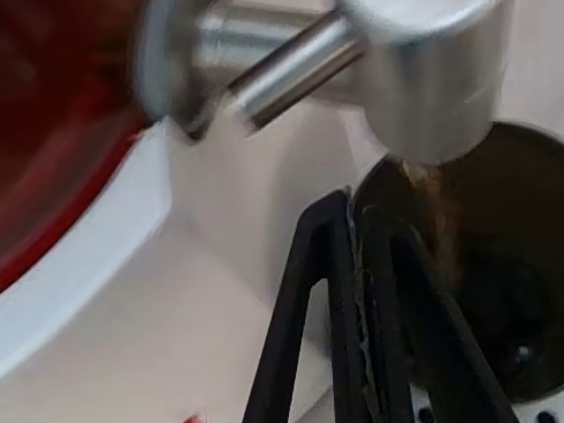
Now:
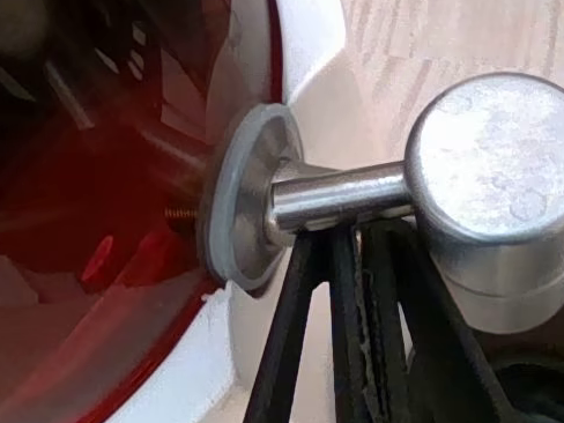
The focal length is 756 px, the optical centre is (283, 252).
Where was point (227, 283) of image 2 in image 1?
[160, 121]
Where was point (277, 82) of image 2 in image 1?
out of view
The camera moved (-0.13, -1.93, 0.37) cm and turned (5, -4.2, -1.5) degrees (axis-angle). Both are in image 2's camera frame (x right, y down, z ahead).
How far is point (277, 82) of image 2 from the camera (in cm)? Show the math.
Match in image 1: out of view, so can't triangulate
Depth ~ 15.0 cm
